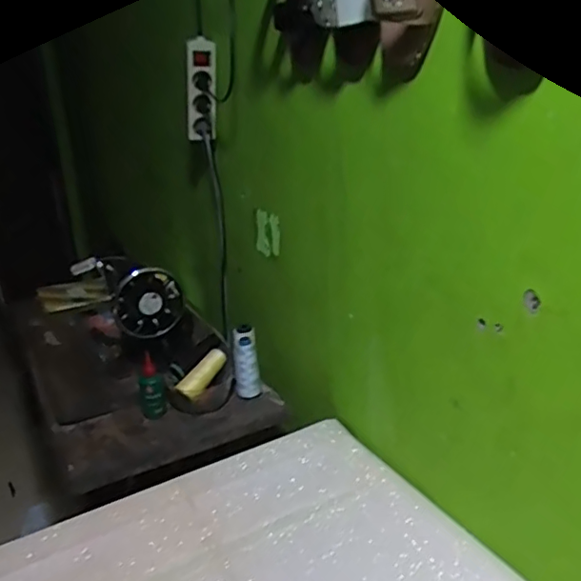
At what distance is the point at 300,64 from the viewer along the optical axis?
80.7 centimetres

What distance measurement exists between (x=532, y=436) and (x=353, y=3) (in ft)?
1.653

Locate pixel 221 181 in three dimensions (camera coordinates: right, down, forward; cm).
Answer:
(-12.8, -20.2, 107.1)

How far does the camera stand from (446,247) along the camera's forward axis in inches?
25.98

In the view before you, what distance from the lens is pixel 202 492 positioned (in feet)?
2.713

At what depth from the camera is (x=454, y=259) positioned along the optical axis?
25.68 inches

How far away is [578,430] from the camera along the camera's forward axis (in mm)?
561

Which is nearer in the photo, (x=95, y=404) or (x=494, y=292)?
(x=494, y=292)

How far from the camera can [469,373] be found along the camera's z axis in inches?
26.79

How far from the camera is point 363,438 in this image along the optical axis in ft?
2.944

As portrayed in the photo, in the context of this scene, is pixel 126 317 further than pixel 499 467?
Yes

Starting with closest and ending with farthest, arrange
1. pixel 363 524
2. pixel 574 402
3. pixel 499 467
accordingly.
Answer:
pixel 574 402 < pixel 499 467 < pixel 363 524

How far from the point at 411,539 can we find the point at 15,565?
1.622ft

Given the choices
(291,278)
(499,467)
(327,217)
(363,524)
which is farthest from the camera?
(291,278)

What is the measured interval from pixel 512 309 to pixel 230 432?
55.9 cm

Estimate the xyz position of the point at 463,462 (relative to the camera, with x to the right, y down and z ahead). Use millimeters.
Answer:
(212, 211, 709)

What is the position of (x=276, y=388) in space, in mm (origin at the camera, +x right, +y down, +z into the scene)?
(-25, 177, 1048)

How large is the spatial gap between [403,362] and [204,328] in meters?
0.471

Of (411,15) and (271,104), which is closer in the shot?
(411,15)

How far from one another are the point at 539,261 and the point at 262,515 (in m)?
0.491

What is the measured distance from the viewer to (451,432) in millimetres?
720

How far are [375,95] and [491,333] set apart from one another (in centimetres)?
31.3

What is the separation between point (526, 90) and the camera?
0.531 metres
